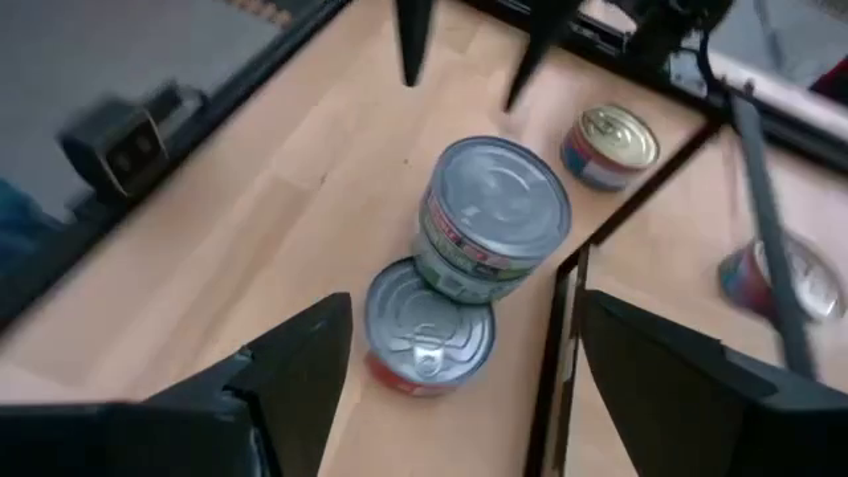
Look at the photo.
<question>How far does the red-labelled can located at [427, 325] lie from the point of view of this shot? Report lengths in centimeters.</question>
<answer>Somewhere near 26.6 cm.</answer>
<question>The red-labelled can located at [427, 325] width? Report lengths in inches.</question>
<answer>roughly 3.2 in</answer>
